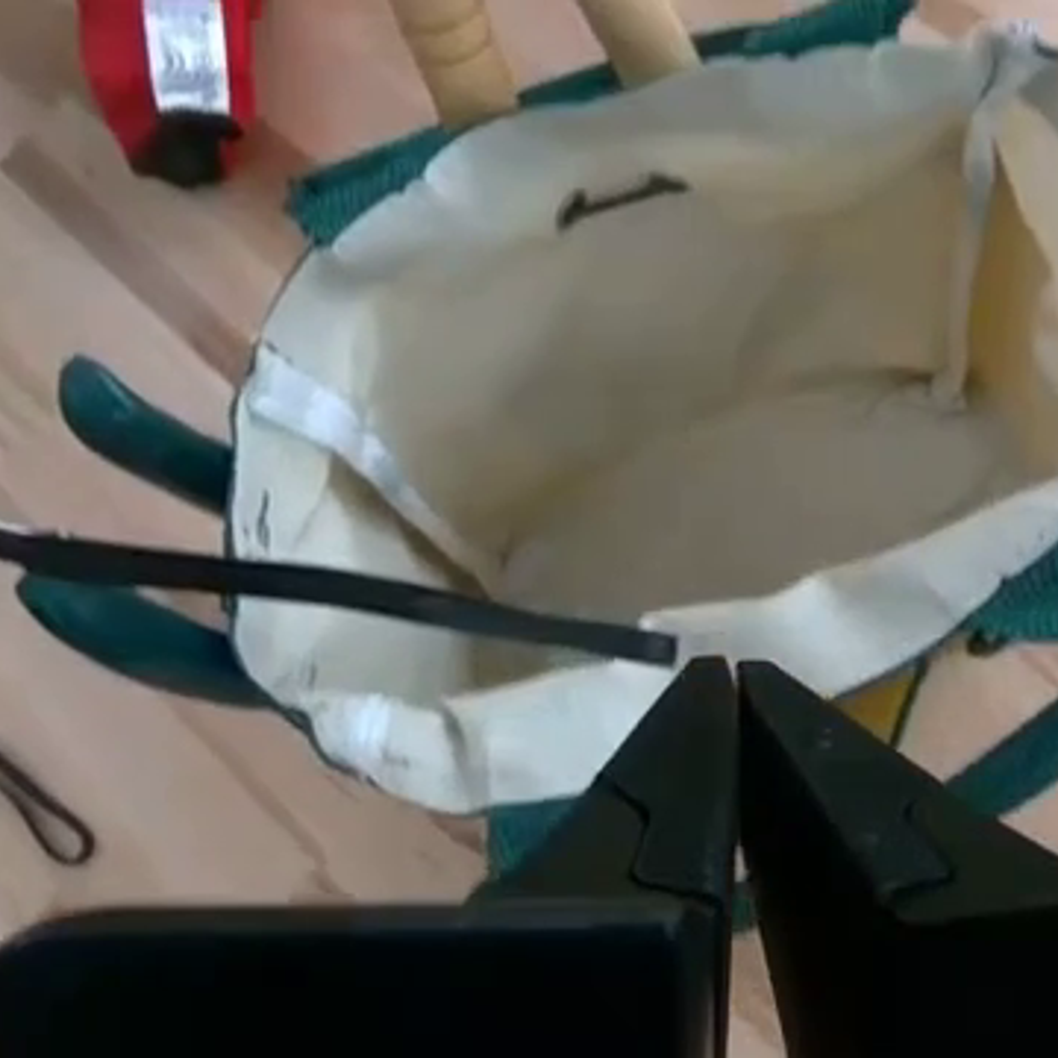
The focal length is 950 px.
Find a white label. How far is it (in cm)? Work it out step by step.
Location: (189, 57)
Edge pixels: (148, 57), (224, 57)
Apparent span = 224 − 148 = 76 px
Actual span ≈ 2.6 cm
Depth = focal length × actual span / apparent span = 950 × 2.6 / 76 = 32.5 cm
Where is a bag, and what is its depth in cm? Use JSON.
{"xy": [739, 377], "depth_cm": 30.1}
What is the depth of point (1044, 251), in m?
0.207
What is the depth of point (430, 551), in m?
0.260
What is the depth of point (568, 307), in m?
0.241
